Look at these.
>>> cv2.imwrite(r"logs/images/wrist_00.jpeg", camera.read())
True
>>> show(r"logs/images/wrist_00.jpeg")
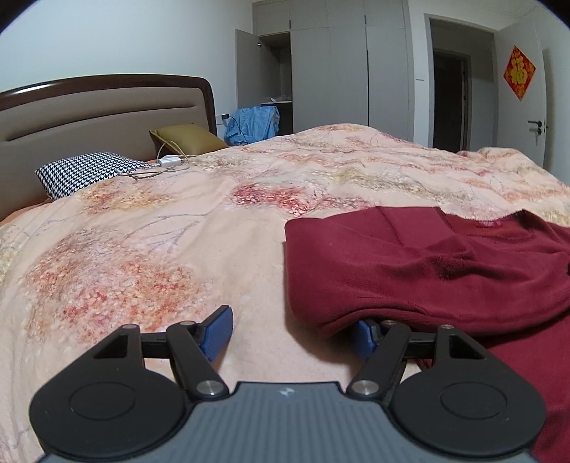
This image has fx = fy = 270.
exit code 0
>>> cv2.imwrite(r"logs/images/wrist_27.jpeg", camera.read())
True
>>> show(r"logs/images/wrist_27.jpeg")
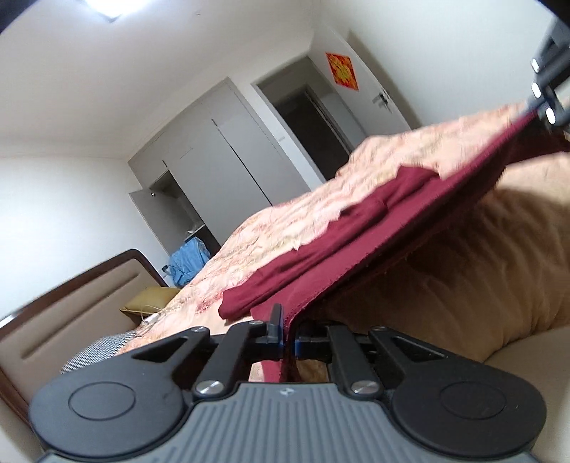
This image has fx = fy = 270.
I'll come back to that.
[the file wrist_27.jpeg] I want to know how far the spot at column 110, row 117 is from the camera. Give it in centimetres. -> 230.0 cm
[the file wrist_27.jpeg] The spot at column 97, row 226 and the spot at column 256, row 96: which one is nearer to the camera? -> the spot at column 97, row 226
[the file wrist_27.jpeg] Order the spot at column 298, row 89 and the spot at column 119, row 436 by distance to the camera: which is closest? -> the spot at column 119, row 436
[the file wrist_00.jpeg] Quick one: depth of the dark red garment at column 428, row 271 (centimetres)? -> 16.4 cm
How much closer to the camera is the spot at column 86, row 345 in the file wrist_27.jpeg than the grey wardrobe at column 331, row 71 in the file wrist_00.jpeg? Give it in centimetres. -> 115.7 cm
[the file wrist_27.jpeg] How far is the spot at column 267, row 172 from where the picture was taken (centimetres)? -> 309.8 cm
